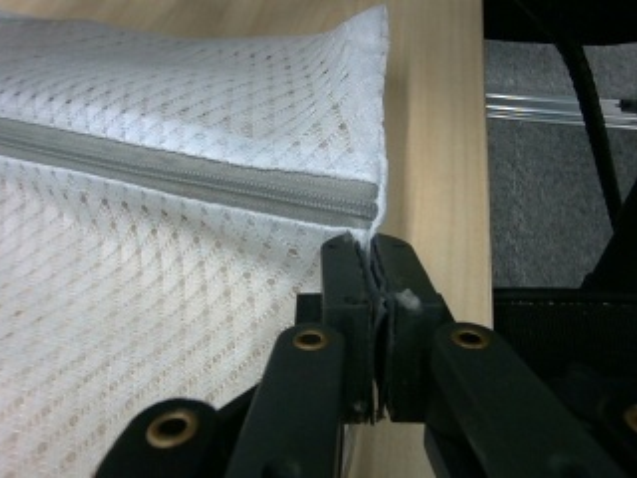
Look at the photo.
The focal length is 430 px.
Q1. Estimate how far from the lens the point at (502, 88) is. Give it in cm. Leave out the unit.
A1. 106.7

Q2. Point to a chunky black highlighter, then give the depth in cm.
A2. Not visible

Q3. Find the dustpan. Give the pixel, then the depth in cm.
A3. Not visible

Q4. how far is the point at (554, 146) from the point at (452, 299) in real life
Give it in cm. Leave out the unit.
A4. 100.1

